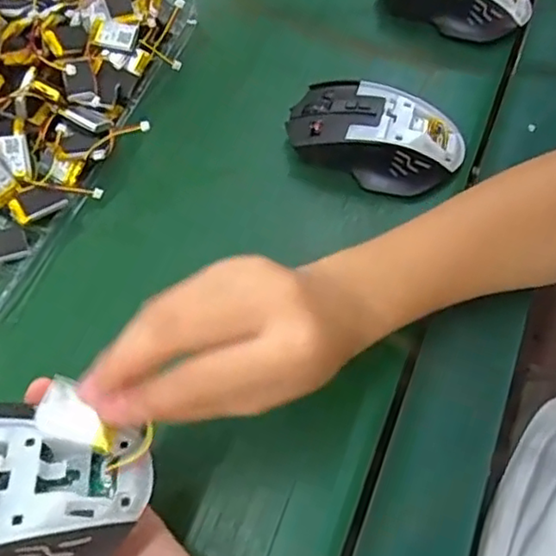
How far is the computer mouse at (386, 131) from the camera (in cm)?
41.4
